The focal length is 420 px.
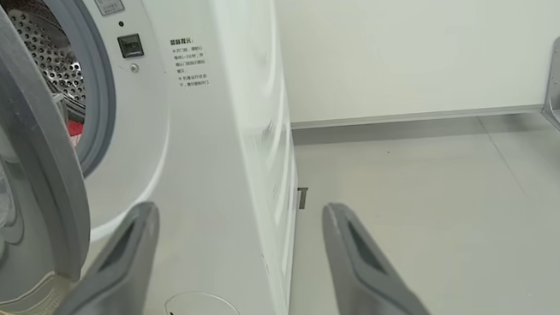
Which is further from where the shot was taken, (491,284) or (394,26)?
(394,26)

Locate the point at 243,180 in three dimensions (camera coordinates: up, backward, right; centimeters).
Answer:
(-2.4, -45.0, -4.1)

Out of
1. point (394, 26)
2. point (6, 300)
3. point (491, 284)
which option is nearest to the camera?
point (6, 300)

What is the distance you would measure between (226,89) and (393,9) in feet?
2.030

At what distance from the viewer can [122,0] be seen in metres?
0.378

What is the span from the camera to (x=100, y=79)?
41.3cm

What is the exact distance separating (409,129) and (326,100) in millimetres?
294

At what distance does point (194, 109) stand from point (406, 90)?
686 millimetres

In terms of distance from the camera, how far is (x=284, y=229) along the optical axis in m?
0.659

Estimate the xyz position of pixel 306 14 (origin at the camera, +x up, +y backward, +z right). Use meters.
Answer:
(0.298, -0.930, 0.051)

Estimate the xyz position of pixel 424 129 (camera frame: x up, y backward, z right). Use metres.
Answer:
(0.070, -1.168, 0.373)

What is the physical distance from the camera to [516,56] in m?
0.929

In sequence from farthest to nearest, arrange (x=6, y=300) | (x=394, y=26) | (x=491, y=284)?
(x=394, y=26) > (x=491, y=284) > (x=6, y=300)

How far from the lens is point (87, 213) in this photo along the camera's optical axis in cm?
29.8

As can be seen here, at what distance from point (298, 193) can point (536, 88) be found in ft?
1.768

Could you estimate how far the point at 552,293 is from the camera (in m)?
0.644

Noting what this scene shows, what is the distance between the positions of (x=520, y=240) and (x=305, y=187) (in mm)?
438

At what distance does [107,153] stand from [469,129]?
950 millimetres

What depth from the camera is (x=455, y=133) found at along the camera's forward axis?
112.5cm

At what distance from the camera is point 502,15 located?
0.894 metres

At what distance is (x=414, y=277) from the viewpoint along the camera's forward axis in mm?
704

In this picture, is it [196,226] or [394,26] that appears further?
[394,26]

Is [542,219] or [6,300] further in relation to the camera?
[542,219]
